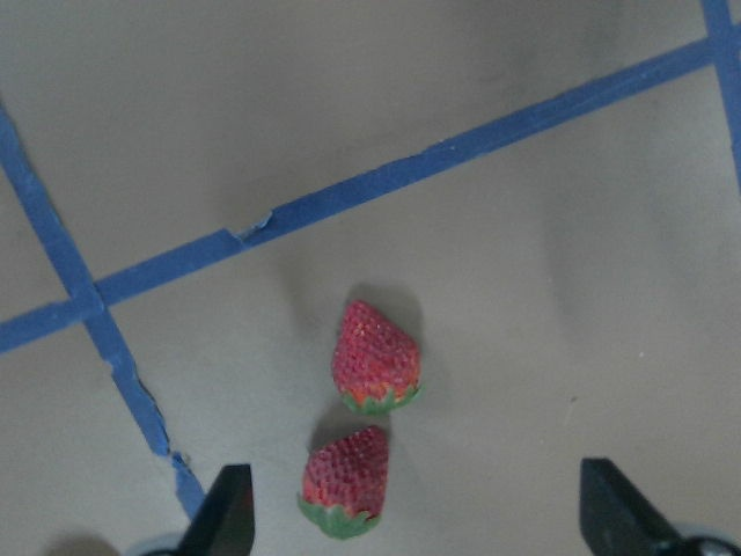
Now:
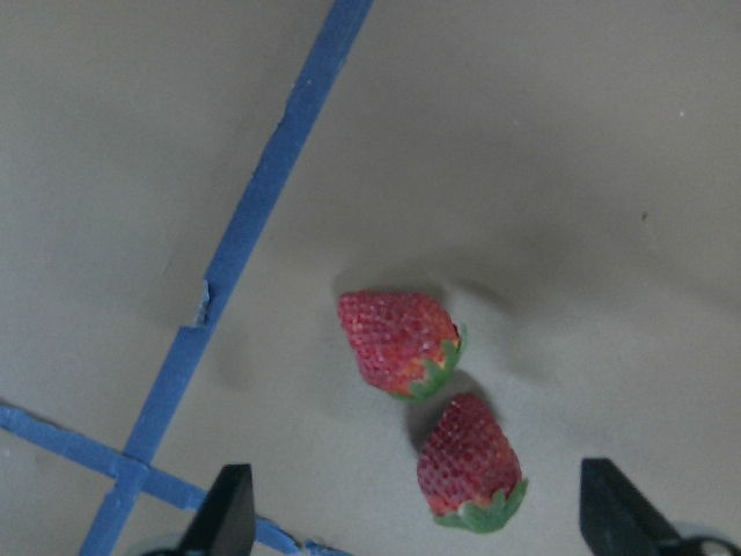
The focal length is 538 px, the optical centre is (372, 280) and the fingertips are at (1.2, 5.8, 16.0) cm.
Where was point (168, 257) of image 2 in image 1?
[260, 176]
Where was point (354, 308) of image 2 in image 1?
[364, 317]
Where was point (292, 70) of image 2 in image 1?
[449, 131]
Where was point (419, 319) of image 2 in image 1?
[406, 359]
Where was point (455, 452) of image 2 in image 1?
[354, 465]
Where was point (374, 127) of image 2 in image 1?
[466, 211]
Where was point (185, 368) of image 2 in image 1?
[200, 260]
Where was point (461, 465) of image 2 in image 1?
[353, 476]
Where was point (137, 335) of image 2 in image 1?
[188, 208]
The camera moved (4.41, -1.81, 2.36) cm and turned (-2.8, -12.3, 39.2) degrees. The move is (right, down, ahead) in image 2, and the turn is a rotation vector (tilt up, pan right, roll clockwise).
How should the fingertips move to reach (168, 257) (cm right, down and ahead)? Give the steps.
Match in image 1: (260, 176)
Lens distortion: small
With the camera's turn undone = (260, 176) rotated by (2.8, 12.3, -39.2) degrees = (320, 209)
Disparity in x = 320 - 168 = 152 px
Pixels from centre = 320 - 372 = -52 px
Depth = (focal length * move right - pixels from centre * move ahead) / disparity = (538 * 4.41 - (-52) * 2.36) / 152 = (2372.58 - (-122.72)) / 152 = 2495.3 / 152 = 16.4 cm
Right of the camera = (x - centre x) * depth / focal length = (168 - 372) * 16.4 / 538 = -6.2 cm
Down from the camera = (y - centre y) * depth / focal length = (257 - 280) * 16.4 / 538 = -0.7 cm
Offset = (right, down, depth) - fingertips = (-6.2, -0.7, 16.4) - (1.2, 5.8, 16.0) = (-7.4, -6.5, 0.4) cm
Would closing now pinch that exact spot? no
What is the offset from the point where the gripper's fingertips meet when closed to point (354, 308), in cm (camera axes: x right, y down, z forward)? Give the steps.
Match in image 1: (364, 317)
Lens distortion: small
With the camera's turn undone = (364, 317) rotated by (2.8, 12.3, -39.2) degrees = (489, 251)
Disparity in x = 489 - 354 = 135 px
Pixels from centre = 489 - 372 = 117 px
Depth = (focal length * move right - pixels from centre * move ahead) / disparity = (538 * 4.41 - 117 * 2.36) / 135 = (2372.58 - 276.12) / 135 = 2096.46 / 135 = 15.5 cm
Right of the camera = (x - centre x) * depth / focal length = (354 - 372) * 15.5 / 538 = -0.5 cm
Down from the camera = (y - centre y) * depth / focal length = (308 - 280) * 15.5 / 538 = 0.8 cm
Offset = (right, down, depth) - fingertips = (-0.5, 0.8, 15.5) - (1.2, 5.8, 16.0) = (-1.7, -5.0, -0.5) cm
Would closing now pinch that exact spot? no
